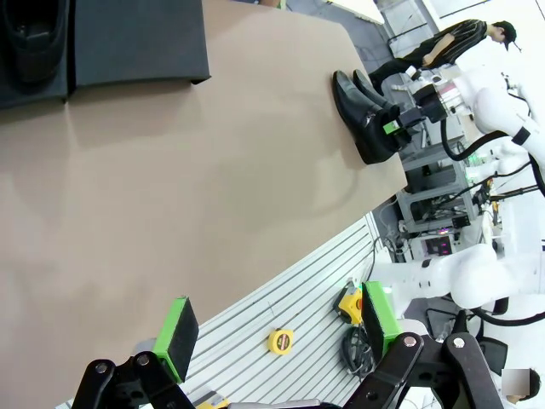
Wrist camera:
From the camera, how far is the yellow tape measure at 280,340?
That's 67.9 cm.
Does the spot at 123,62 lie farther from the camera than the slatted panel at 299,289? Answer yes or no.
no
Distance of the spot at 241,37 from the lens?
The spot at 241,37 sits about 59.9 cm away.
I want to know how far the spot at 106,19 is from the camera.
Roughly 32.2 cm.
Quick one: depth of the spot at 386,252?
105.0 cm from the camera.
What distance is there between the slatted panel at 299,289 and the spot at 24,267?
61.8 cm
